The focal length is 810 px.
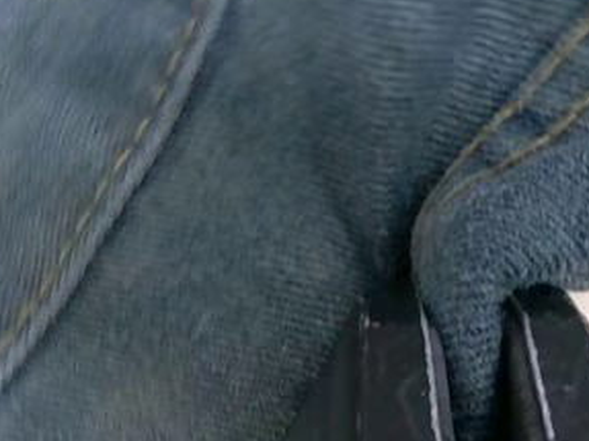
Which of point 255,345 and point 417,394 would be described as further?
point 255,345

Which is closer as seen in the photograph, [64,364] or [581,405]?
[581,405]

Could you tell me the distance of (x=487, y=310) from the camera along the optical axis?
76 mm

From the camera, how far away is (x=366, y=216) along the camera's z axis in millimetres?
93

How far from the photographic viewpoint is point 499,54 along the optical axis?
0.300 feet

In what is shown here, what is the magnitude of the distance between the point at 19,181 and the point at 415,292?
0.184ft

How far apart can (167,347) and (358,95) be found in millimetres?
37

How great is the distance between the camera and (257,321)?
94 millimetres

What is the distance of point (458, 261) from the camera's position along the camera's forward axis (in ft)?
0.258

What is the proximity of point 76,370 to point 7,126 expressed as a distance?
35 millimetres

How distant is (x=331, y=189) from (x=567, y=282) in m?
0.030

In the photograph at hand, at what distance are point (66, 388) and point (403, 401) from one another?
1.88 inches

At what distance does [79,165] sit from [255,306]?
0.099 ft

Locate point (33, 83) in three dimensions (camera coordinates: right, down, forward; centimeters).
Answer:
(-3.4, -1.8, 11.2)

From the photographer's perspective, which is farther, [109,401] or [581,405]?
[109,401]

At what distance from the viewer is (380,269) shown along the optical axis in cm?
9.1

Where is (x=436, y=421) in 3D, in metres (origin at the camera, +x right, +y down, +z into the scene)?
(0.011, 0.016, 0.065)

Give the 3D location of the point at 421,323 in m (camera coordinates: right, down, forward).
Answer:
(0.012, 0.010, 0.075)

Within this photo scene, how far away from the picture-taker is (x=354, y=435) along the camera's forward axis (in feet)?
0.212

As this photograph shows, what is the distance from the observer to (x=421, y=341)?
7.2 cm

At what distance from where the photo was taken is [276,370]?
0.301ft
